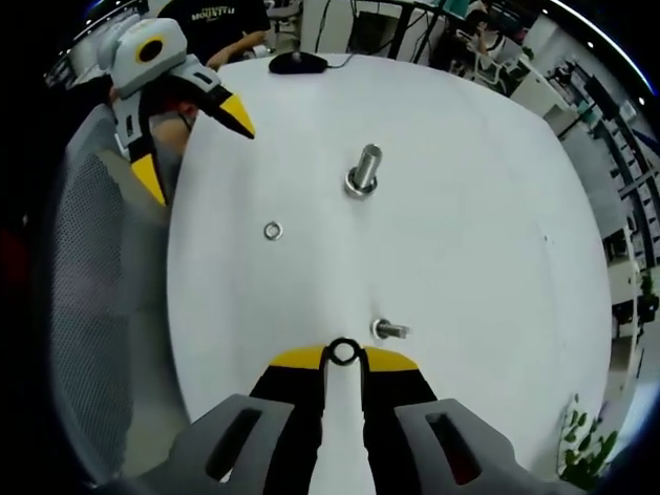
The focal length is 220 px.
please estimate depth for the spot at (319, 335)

Roughly 199 millimeters.

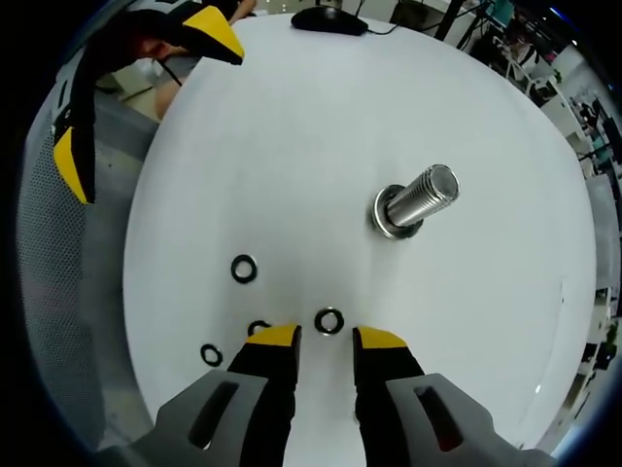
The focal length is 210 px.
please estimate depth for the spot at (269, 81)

Roughly 157 millimeters.

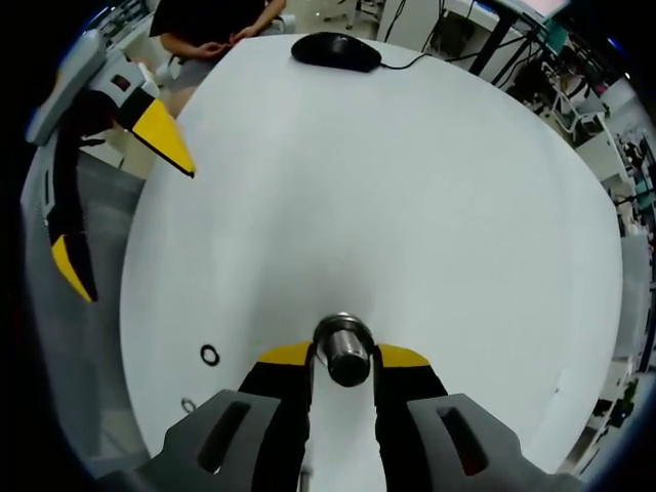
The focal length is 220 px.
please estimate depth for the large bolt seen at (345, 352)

Roughly 87 millimeters.

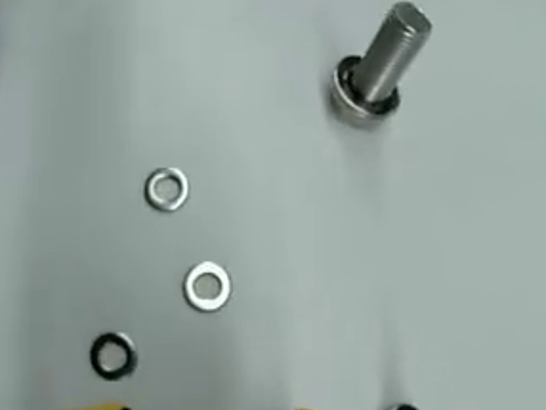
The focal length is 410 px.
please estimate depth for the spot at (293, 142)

Roughly 189 millimeters.

